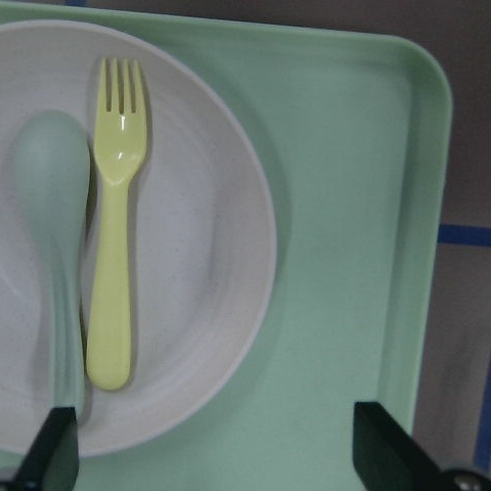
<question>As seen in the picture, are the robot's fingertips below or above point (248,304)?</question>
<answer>below</answer>
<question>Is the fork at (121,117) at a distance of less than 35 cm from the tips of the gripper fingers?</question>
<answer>yes</answer>
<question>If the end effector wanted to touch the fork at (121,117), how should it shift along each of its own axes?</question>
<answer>left 3.9 cm / up 11.2 cm / forward 7.8 cm</answer>
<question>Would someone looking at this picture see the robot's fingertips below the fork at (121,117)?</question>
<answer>yes</answer>
